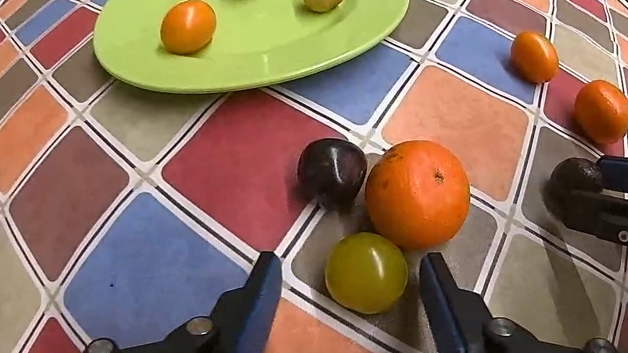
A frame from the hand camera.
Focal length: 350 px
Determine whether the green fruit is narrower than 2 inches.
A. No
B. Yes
B

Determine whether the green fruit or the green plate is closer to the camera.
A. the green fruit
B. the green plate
A

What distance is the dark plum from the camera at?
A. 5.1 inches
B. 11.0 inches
A

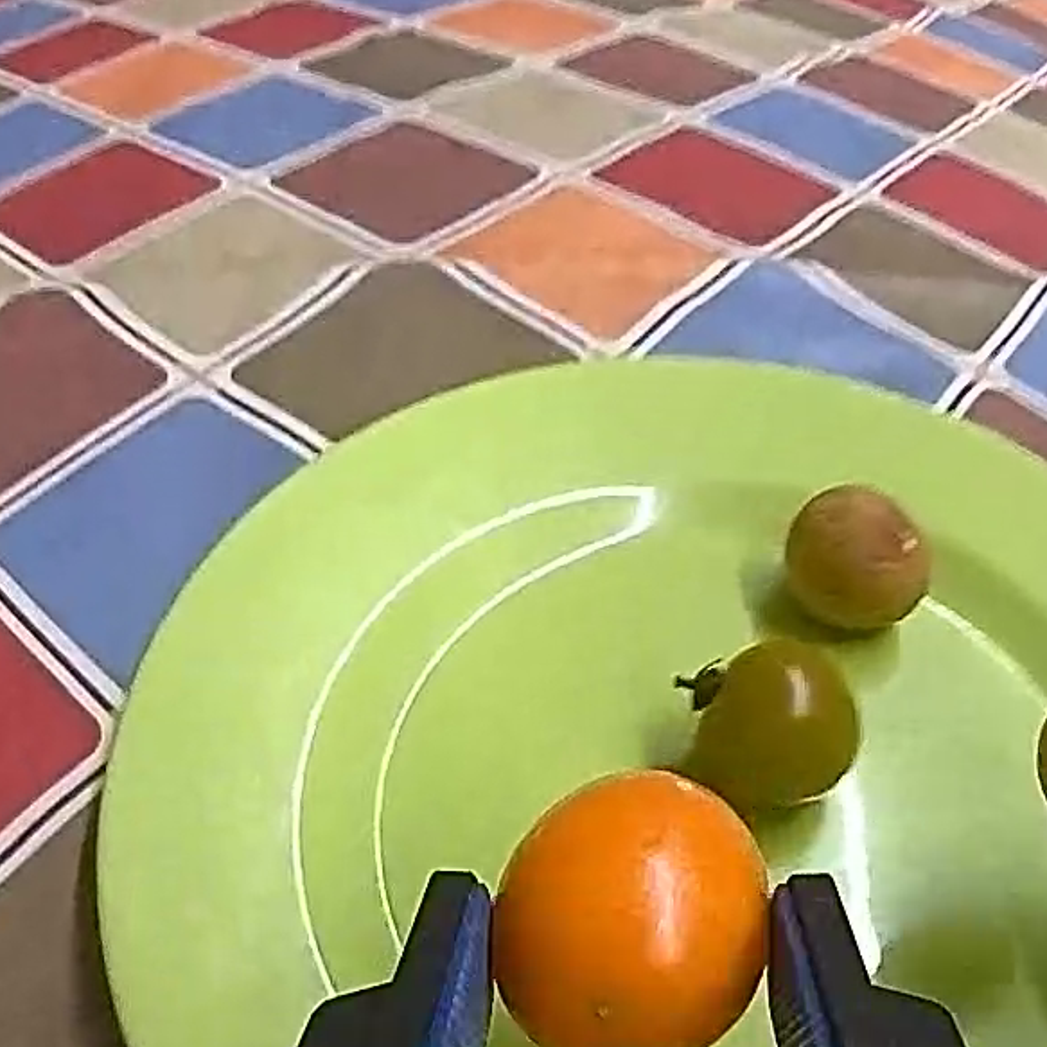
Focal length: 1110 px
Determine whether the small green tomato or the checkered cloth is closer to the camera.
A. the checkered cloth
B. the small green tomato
B

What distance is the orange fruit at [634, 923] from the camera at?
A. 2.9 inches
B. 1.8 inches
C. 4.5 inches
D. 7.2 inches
C

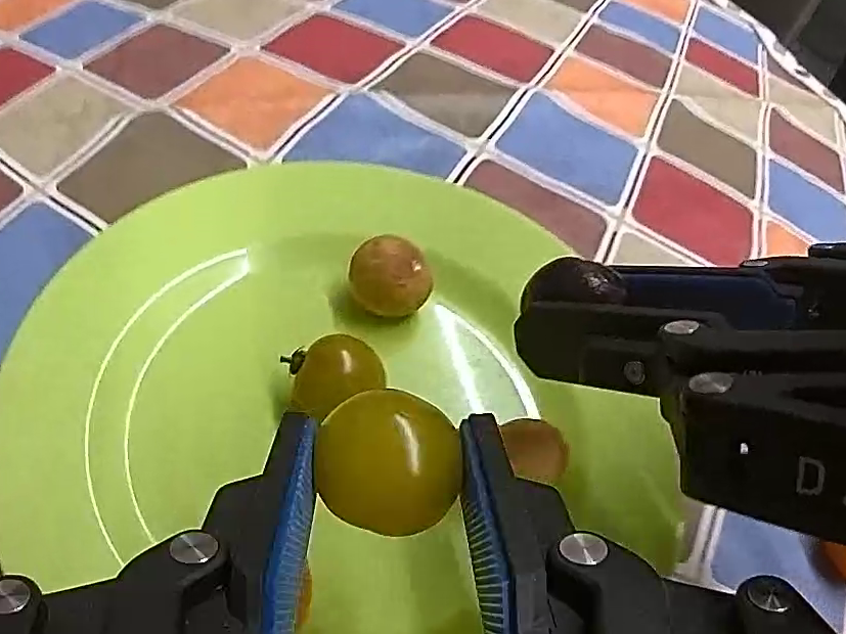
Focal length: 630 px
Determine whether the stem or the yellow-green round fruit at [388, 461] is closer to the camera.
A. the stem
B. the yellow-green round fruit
B

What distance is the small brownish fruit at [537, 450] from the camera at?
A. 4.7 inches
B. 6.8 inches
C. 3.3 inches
B

